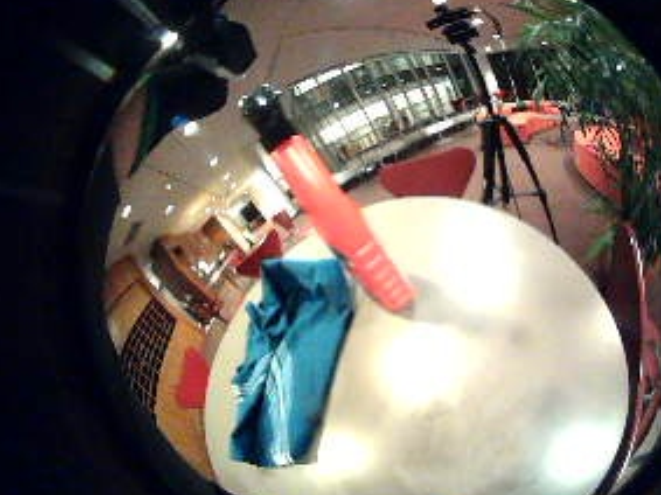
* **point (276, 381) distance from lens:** 26.6 centimetres
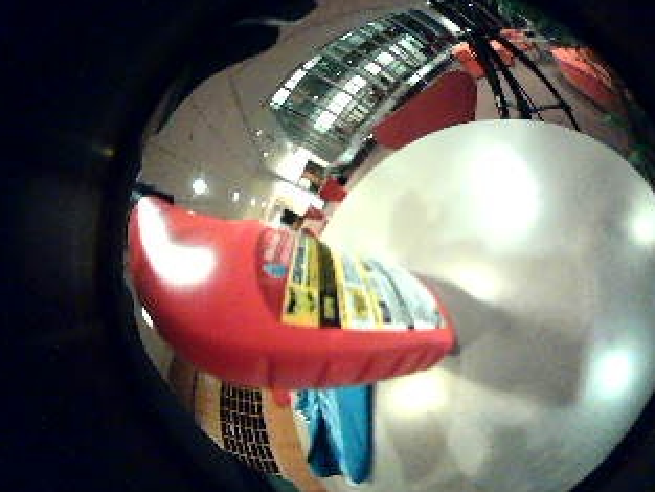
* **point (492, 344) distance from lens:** 6.4 centimetres
